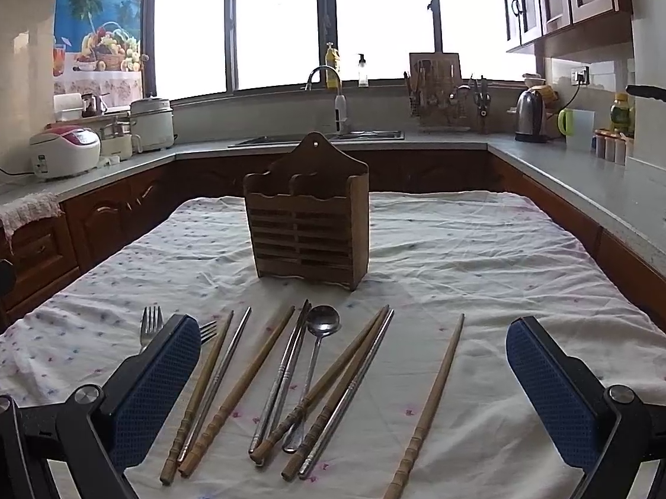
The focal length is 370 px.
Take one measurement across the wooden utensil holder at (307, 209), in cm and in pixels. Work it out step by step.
Physical size ≈ 18.6 cm
Opposite edges: (306, 136), (306, 279)
Size in the image = 279 − 136 = 143 px
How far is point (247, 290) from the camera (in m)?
0.438
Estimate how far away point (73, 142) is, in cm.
113.2
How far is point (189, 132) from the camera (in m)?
2.152
